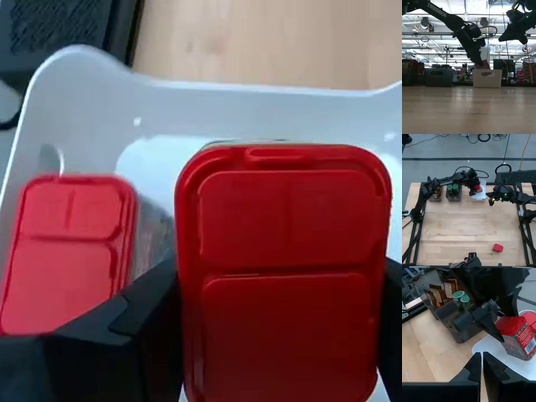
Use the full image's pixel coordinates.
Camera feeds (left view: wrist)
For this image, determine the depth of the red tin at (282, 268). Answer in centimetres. Roughly 7.7 cm.
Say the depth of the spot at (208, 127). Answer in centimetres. Roughly 21.5 cm.
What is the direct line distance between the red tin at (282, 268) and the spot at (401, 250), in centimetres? Roughly 14.7 cm.
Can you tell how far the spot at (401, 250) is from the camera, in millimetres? Roughly 189 mm.
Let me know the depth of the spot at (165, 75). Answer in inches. Roughly 9.8 in.
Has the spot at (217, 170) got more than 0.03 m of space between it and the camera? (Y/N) Y.
